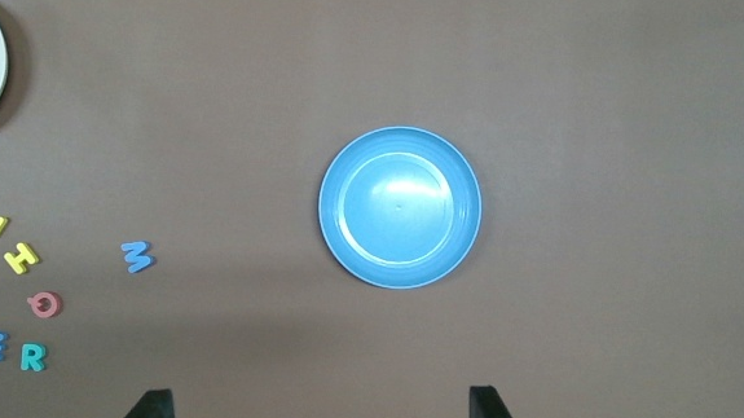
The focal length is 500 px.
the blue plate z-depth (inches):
24.8
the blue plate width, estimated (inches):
7.8
